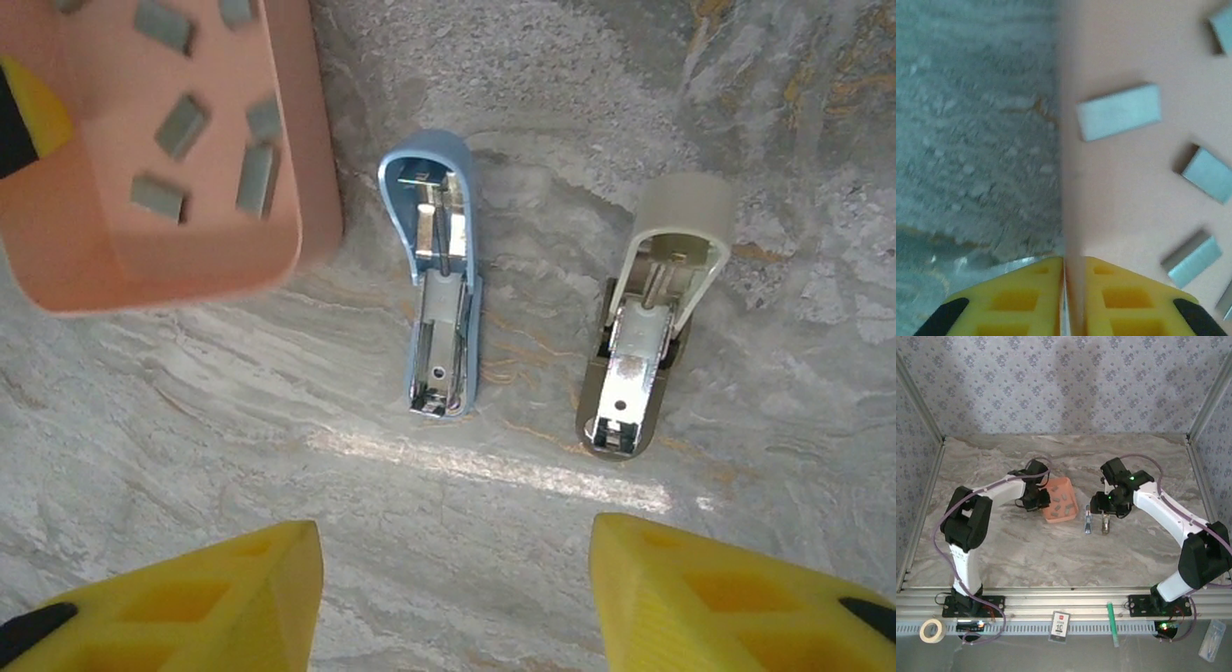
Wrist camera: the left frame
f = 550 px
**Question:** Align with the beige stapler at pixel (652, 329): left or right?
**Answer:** Right

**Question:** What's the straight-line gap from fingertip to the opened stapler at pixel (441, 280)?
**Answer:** Around 4 inches

